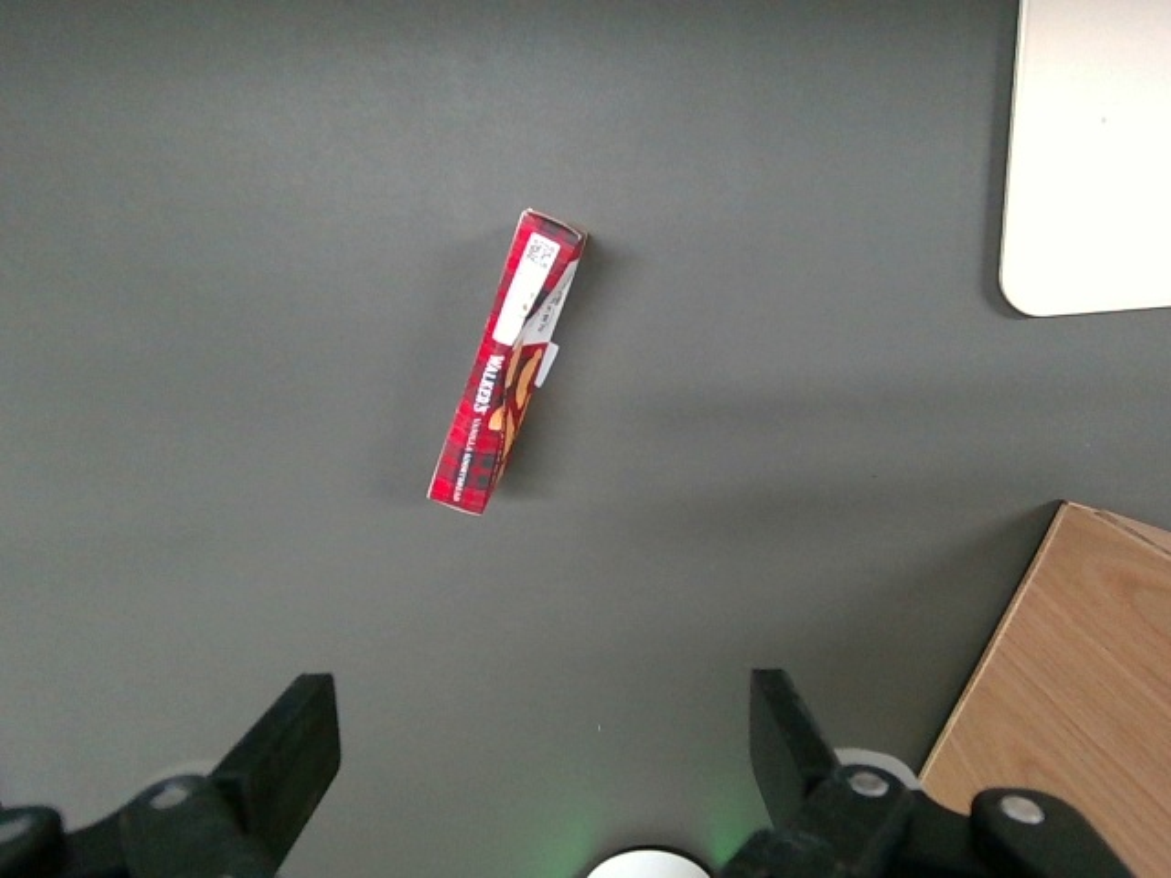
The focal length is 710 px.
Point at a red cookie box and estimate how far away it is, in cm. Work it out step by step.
Location: (509, 361)
Edge pixels: (461, 511), (559, 222)
Span in the image = √((559 - 461)² + (511 - 222)²) = 305 px
True span ≈ 20.4 cm
Distance = focal length × true span / span in the image = 710 × 20.4 / 305 = 47.5 cm
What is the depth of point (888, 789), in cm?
10.1
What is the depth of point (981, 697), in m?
0.613
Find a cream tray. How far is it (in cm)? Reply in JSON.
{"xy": [1098, 147], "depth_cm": 50.9}
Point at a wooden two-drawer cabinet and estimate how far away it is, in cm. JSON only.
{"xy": [1080, 694], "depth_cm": 51.5}
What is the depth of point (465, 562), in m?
0.628
